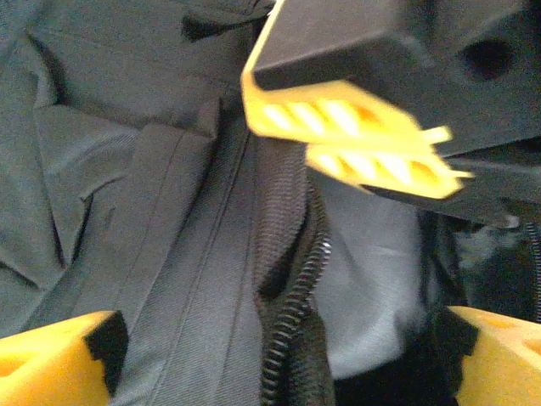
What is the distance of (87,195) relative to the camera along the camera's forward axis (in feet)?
0.662

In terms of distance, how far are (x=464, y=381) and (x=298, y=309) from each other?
0.045m

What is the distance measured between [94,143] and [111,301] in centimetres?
9.6

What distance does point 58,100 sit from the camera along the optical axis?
0.713 ft

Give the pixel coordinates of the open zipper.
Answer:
[292,313]

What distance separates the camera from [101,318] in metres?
0.085

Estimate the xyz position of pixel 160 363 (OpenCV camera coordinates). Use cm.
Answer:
(-5.7, 8.3, 17.1)

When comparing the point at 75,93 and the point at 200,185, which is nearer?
the point at 200,185

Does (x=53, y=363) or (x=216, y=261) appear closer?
(x=53, y=363)

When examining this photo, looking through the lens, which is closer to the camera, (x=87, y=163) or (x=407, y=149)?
(x=407, y=149)

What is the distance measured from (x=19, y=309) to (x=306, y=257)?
22.1 cm

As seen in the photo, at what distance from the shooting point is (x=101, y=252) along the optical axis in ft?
0.647

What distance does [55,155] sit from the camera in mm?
209

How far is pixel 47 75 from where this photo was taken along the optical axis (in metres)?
0.220

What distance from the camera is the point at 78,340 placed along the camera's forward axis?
0.246 feet

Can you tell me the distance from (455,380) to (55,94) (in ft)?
0.853

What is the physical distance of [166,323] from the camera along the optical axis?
0.175 meters

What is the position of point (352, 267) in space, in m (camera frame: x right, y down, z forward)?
(0.044, 0.034, 0.174)
